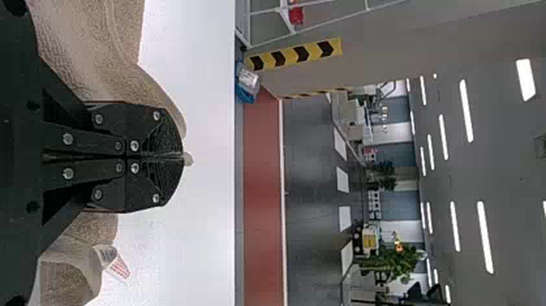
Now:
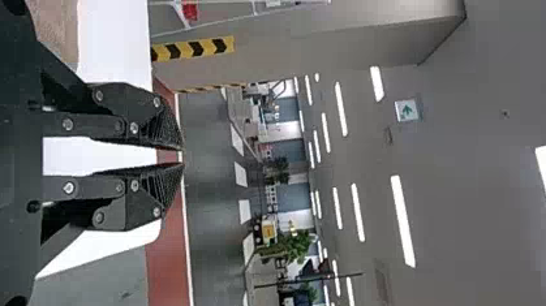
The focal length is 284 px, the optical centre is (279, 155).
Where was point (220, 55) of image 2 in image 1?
[326, 58]
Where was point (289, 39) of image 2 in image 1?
[408, 34]
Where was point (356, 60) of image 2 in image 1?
[498, 52]
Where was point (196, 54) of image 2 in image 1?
[301, 59]
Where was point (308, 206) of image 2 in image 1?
[416, 217]
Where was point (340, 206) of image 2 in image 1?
[459, 224]
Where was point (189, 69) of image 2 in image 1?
[293, 76]
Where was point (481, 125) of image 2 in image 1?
out of view
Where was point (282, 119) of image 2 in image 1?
[390, 120]
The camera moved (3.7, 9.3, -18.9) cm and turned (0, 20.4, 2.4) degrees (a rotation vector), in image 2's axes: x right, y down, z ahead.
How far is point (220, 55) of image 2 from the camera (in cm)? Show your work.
Same point in image 1: (326, 58)
Lens distortion: small
Corrected for the turn = (326, 58) rotated by (0, -20.4, -2.4) degrees = (220, 58)
Disparity in y = 58 - 55 = 3 px, too small to triangulate
Estimated depth ≈ 239.4 cm
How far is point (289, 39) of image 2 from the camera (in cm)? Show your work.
Same point in image 1: (408, 34)
Lens distortion: small
Corrected for the turn = (408, 34) rotated by (0, -20.4, -2.4) degrees = (294, 41)
Disparity in x = 294 - 289 = 5 px, too small to triangulate
Estimated depth ≈ 229.4 cm
